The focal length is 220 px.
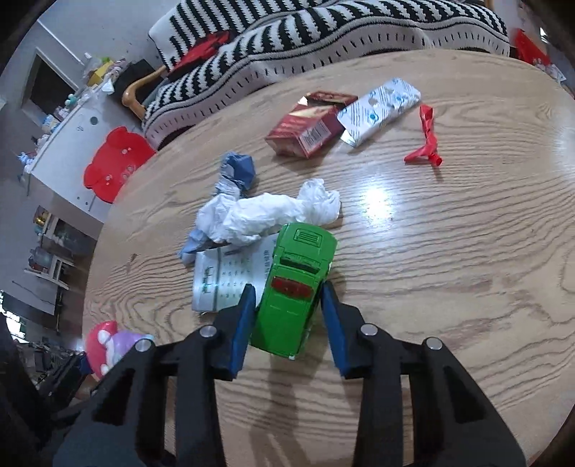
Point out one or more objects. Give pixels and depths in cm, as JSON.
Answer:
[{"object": "green toy car", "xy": [295, 283], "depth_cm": 11.3}, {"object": "printed leaflet", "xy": [230, 280], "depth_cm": 16.8}]

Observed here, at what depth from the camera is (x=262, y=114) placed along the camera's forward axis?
0.935ft

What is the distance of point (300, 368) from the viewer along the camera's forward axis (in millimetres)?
131

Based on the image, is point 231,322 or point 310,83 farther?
point 310,83

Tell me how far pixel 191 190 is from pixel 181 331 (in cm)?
18.3

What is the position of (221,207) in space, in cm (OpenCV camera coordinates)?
(-5.8, -2.5, 18.4)

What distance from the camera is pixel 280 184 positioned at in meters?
0.208

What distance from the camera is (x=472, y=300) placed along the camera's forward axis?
99mm

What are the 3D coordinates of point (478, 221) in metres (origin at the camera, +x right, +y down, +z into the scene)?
(0.137, -0.010, 0.115)

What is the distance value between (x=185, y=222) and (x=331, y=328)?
0.224 meters

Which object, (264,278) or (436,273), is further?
(264,278)

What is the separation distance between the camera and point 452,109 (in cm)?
15.7

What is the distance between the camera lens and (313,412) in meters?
0.113

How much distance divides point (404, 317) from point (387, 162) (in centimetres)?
12.4

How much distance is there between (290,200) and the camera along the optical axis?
0.529ft

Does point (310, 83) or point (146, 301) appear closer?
point (146, 301)

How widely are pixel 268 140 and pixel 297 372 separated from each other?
211 millimetres

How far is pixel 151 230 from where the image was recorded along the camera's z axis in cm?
29.1
